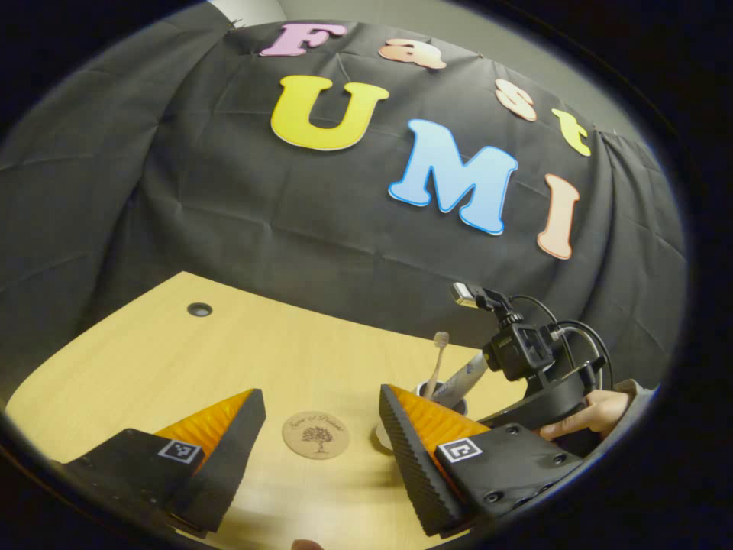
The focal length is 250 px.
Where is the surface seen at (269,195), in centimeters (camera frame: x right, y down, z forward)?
(-28.9, -28.6, 67.8)

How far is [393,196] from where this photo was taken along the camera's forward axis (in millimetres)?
715

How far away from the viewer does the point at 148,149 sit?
0.540 m

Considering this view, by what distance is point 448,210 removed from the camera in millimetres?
739

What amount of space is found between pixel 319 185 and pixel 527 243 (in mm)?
785

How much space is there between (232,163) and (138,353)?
688 mm

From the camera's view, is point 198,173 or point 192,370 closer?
point 192,370

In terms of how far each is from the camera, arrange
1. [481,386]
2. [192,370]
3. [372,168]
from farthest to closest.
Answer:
[372,168]
[481,386]
[192,370]

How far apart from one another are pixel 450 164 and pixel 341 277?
0.558 meters

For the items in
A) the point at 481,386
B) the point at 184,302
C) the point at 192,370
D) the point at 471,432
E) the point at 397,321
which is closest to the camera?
the point at 471,432

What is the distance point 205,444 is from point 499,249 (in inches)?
36.35

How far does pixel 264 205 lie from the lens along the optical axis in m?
0.684

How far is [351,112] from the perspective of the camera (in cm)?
62.9

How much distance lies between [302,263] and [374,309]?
0.949ft

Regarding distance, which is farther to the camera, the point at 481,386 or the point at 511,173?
the point at 511,173

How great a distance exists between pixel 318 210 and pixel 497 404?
0.830 meters

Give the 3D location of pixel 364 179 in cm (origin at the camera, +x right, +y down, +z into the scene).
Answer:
(0.4, -33.0, 69.4)

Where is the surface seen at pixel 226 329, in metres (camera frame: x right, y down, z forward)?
(-0.311, 0.140, 0.471)

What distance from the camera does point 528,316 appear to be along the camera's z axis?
86.2 centimetres

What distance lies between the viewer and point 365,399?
423 millimetres

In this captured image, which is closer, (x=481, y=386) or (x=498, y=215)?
(x=481, y=386)

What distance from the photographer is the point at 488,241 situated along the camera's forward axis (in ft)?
2.534

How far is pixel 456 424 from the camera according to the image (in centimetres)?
9.5
